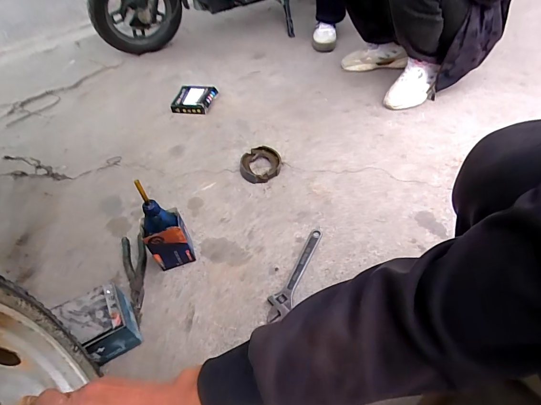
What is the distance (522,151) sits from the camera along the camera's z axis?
26.4 cm

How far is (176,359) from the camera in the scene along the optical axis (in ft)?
1.95

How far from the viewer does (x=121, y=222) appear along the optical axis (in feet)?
2.68

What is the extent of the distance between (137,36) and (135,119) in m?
0.57

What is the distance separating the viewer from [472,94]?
1.04 metres

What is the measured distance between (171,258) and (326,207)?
1.251ft

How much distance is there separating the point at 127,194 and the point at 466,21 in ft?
3.38

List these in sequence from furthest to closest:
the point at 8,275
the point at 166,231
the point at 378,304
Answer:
the point at 8,275, the point at 166,231, the point at 378,304

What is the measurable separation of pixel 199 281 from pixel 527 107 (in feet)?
3.74

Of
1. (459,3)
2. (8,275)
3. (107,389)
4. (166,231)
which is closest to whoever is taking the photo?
(107,389)

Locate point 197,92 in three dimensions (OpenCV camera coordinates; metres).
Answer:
(-0.254, -0.383, 1.129)

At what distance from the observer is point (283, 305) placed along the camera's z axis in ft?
2.09

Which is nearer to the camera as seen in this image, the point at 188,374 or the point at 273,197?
the point at 188,374

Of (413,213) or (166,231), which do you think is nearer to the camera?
(166,231)

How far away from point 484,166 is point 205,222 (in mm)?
626

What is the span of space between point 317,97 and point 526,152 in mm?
929

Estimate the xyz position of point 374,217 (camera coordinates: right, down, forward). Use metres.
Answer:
(0.246, 0.034, 0.769)

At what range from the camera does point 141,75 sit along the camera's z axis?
54.78 inches

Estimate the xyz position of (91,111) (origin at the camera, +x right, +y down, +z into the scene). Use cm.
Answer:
(-60.3, -30.8, 110.0)

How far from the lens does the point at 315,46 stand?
4.276 feet

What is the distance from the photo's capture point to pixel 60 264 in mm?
744

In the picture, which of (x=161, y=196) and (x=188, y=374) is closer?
(x=188, y=374)

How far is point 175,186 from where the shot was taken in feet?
2.91
